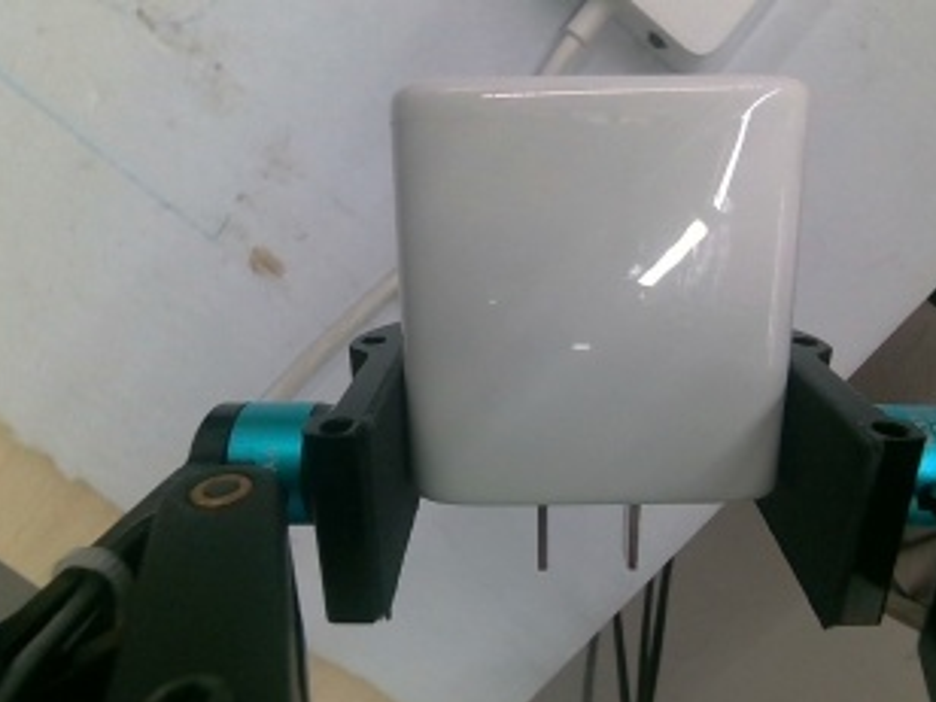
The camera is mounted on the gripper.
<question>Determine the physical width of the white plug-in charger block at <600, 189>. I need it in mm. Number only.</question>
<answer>51</answer>
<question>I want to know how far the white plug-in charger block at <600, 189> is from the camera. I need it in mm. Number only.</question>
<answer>83</answer>
